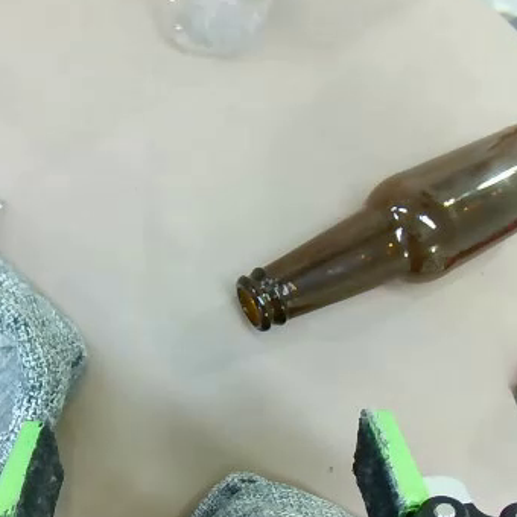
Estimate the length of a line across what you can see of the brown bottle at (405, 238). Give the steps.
True span: about 5.0 cm
Edges: (379, 186), (425, 279)
Span in pixels = sqrt((425 - 379)^2 + (279 - 186)^2) = 104 px
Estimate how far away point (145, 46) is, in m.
0.272
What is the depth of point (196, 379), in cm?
25.5
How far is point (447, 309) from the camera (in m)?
0.281
